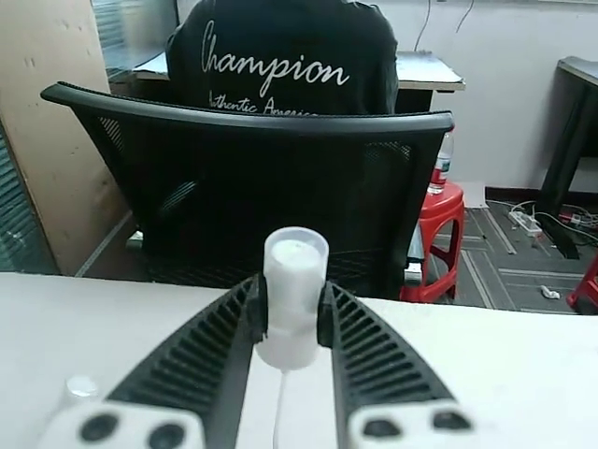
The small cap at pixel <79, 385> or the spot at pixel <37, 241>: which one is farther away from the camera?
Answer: spot at pixel <37, 241>
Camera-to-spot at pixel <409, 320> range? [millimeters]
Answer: 471
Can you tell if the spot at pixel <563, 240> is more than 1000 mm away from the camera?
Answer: Yes.
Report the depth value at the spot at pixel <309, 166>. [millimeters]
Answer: 575
